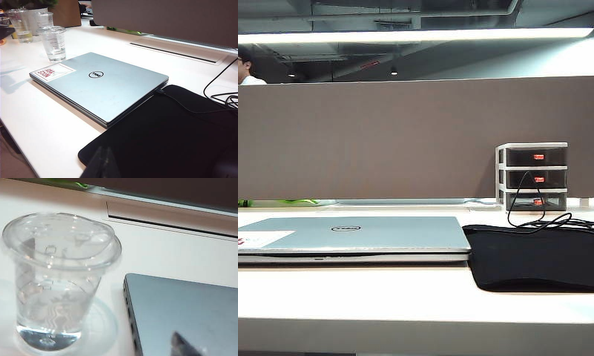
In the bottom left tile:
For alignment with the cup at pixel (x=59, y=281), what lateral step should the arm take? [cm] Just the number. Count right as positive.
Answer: -1.2
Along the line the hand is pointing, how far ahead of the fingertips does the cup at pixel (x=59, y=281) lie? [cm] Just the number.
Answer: 9.4
